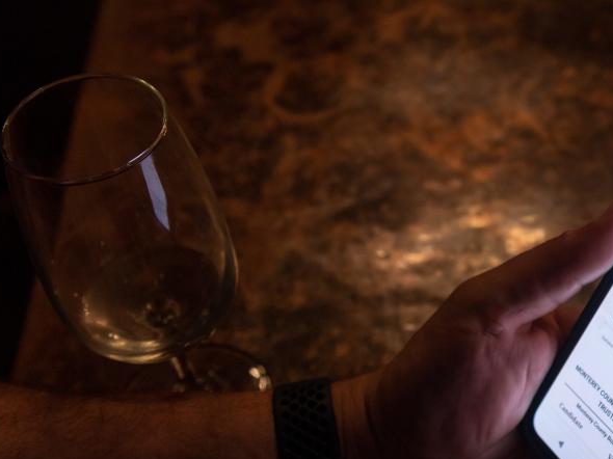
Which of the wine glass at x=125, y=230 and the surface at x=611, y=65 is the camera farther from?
the surface at x=611, y=65
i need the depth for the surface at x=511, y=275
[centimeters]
44.5 centimeters
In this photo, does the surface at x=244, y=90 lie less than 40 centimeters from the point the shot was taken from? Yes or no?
no
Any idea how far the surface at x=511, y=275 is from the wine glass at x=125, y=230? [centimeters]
14.4 centimeters
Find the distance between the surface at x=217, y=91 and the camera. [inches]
23.7 inches
